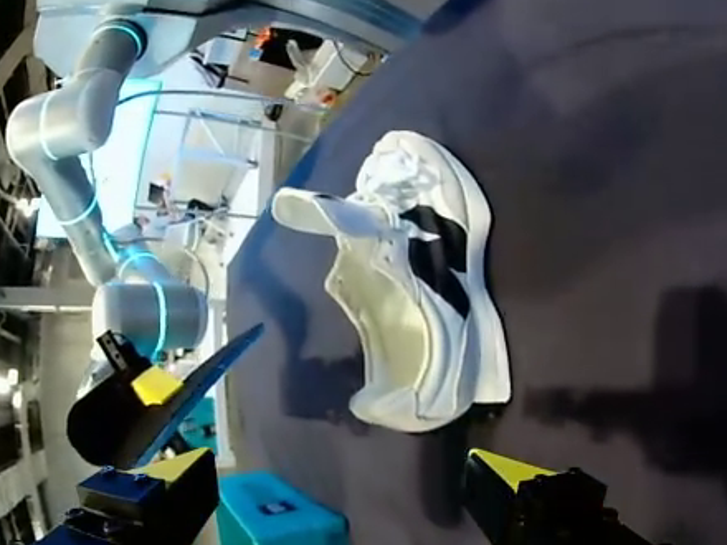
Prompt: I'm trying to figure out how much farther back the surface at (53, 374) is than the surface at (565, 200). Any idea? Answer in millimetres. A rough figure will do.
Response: 4492mm.

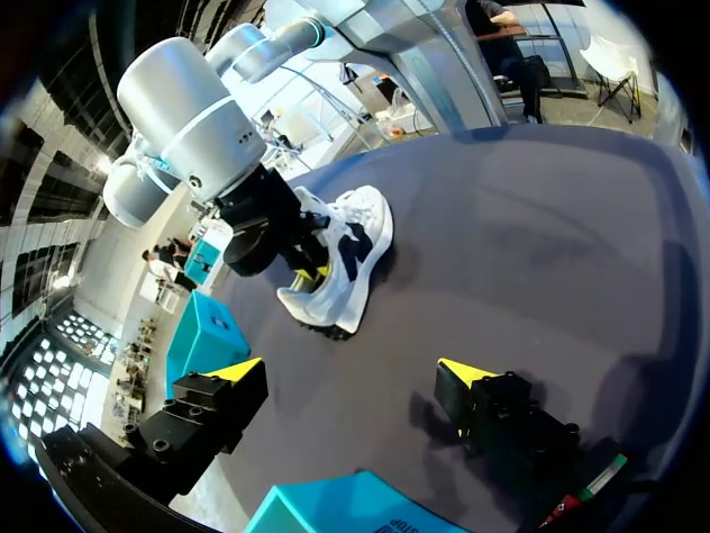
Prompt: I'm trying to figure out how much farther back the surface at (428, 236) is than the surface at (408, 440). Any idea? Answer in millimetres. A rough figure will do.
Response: 142mm.

